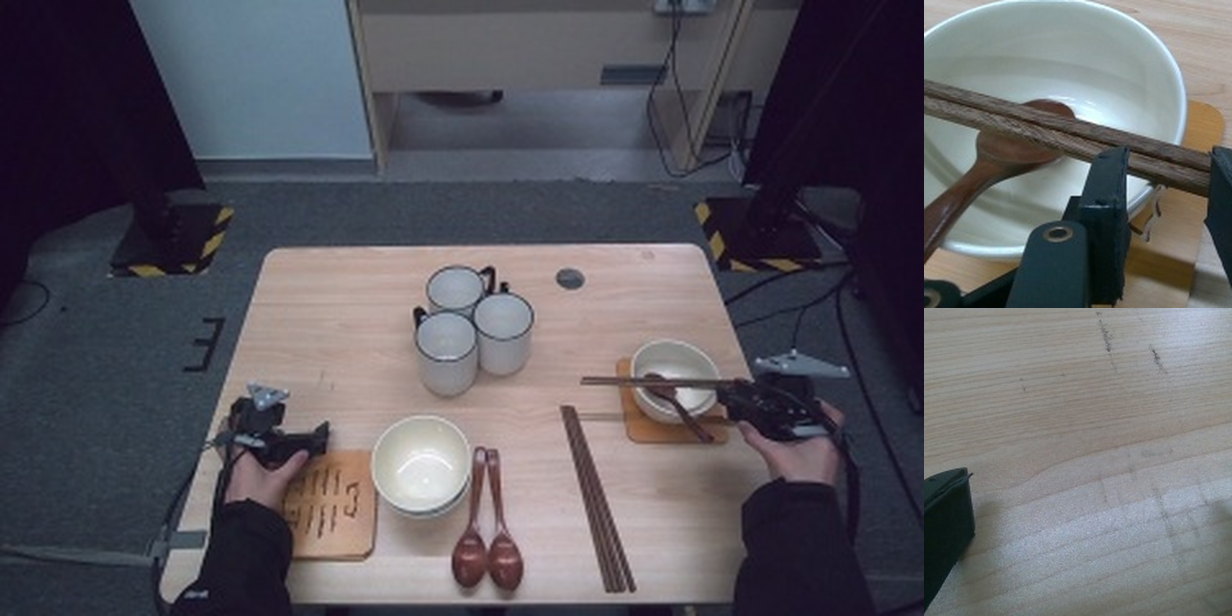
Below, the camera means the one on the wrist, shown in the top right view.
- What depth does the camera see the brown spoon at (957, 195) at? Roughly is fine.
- 12 centimetres
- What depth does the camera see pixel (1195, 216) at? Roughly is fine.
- 18 centimetres
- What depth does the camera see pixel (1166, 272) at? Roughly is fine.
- 16 centimetres
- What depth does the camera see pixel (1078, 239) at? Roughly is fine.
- 7 centimetres
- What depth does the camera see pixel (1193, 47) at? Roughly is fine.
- 24 centimetres
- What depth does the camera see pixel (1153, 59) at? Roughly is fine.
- 15 centimetres
